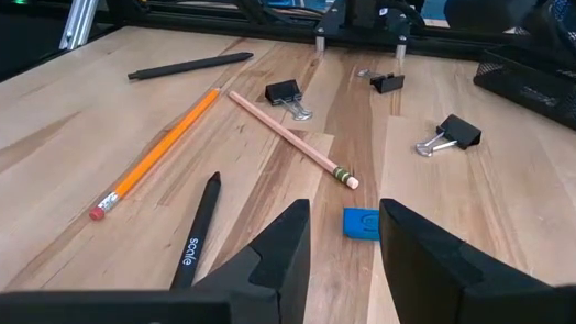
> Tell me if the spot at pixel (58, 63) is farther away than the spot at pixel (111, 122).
Yes.
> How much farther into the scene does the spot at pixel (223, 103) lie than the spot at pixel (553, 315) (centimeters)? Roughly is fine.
32 cm.
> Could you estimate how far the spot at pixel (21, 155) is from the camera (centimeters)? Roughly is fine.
29 cm.
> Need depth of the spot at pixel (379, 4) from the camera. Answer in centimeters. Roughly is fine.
44 cm.
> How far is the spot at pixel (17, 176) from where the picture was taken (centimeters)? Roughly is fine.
27 cm.
